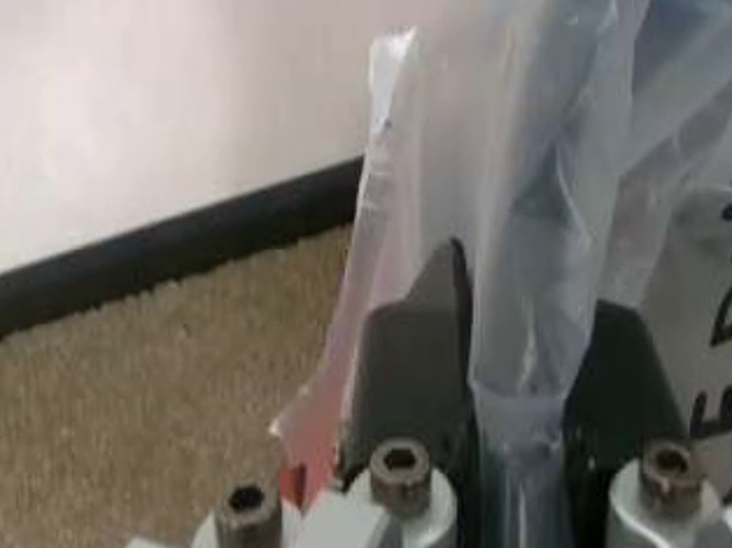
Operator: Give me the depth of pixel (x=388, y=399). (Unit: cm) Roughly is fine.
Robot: 10 cm, roughly.
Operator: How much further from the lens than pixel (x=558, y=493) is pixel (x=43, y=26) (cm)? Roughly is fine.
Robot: About 25 cm.
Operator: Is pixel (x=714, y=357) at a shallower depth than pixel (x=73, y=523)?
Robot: Yes
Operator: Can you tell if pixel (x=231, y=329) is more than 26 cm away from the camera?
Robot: Yes
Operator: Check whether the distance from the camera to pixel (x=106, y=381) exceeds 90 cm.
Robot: No
